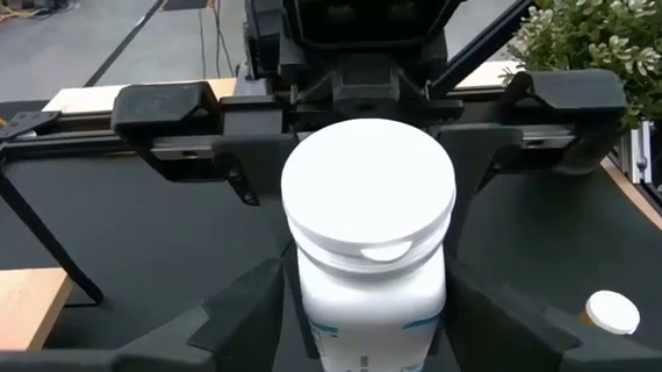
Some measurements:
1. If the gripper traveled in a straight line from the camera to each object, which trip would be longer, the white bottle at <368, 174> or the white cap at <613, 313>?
the white cap
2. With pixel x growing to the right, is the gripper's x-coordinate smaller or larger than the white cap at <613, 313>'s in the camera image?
smaller
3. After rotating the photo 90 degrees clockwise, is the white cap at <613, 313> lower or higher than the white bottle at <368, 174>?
lower
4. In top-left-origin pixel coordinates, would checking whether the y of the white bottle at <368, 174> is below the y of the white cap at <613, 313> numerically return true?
yes
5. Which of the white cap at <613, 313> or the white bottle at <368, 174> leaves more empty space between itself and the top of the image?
the white cap
